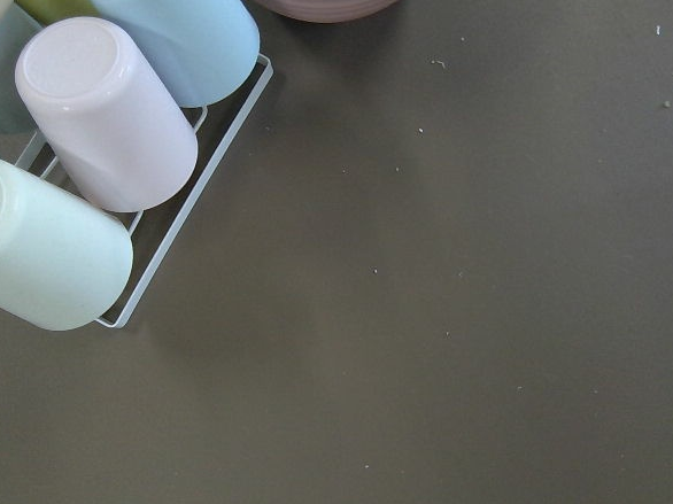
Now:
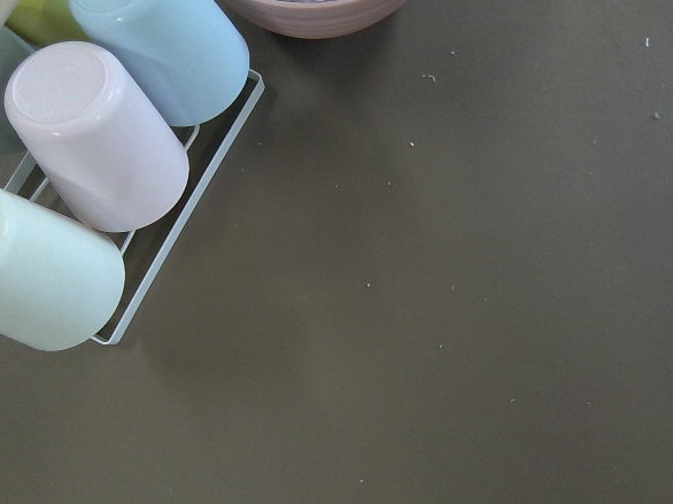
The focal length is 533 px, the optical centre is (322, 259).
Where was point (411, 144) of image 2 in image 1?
[420, 130]
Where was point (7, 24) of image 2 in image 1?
[17, 1]
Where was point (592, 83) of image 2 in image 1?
[602, 71]
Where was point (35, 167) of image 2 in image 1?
[44, 145]
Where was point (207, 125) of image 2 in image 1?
[215, 107]
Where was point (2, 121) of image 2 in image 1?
[11, 97]
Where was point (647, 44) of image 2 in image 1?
[658, 32]
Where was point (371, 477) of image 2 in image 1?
[375, 462]
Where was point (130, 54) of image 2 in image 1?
[141, 31]
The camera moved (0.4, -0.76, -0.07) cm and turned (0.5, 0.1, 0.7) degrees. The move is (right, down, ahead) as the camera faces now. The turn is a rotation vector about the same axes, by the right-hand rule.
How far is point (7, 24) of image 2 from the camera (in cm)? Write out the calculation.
Same point in image 1: (17, 1)
Lens distortion: small
With the camera's turn undone = (17, 1) rotated by (-0.5, -0.1, -0.7) degrees = (14, 10)
Shift in y = 10 - 24 = -14 px
Pixels from centre = 10 - 259 = -249 px
Depth = (focal length * move down - pixels from centre * move ahead) / shift = (533 * (-0.76) - (-249) * (-0.07)) / (-14) = (-405.08 - 17.43) / (-14) = -422.51 / (-14) = 30.2 cm
